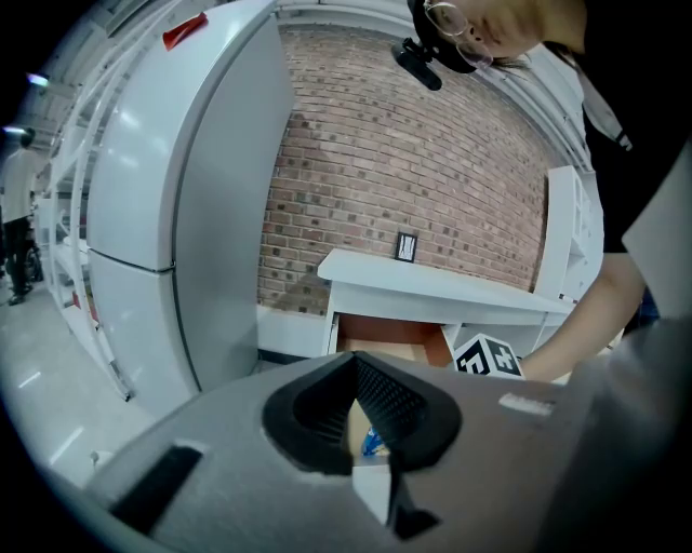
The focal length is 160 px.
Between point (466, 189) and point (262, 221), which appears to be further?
point (466, 189)

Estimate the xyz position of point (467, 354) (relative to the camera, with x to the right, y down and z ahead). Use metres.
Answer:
(0.158, 0.110, 0.175)

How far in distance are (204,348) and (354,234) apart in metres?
0.77

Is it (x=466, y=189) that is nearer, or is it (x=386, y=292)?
(x=386, y=292)

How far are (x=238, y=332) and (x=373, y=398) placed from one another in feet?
2.46

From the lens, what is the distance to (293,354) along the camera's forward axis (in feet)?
3.03

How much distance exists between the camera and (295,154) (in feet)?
2.33

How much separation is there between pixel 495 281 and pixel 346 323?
3.998 ft

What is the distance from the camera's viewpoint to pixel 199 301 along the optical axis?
355 mm

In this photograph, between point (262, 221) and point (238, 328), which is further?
point (262, 221)

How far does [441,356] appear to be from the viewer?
359 millimetres

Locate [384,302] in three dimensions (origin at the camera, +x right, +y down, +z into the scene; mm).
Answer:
(69, 59, 309)

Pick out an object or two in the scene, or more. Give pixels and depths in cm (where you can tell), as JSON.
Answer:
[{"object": "tall grey cabinet", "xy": [185, 216]}, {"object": "brick wall", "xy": [434, 163], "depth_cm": 76.6}, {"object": "desk", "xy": [434, 284]}]

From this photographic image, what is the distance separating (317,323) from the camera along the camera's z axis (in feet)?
2.92

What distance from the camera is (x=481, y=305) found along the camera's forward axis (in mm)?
328

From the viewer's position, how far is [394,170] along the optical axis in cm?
76.3

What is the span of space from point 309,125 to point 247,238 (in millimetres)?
675

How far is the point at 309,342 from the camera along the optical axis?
91.3cm
